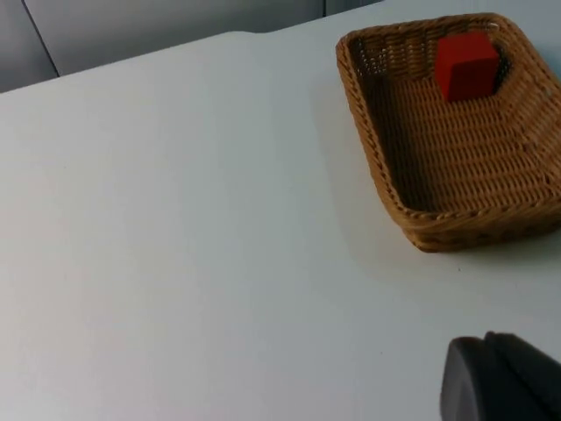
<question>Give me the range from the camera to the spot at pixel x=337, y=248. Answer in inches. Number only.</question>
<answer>19.4</answer>
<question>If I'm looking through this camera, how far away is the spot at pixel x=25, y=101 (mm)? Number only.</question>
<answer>692</answer>
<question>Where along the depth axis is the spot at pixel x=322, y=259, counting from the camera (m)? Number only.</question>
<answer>0.488</answer>
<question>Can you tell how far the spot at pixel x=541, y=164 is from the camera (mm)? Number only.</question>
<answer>527</answer>
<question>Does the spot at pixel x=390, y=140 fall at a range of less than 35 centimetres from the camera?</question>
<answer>No.</answer>
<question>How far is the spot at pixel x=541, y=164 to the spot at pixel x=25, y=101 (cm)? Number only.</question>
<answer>60.9</answer>
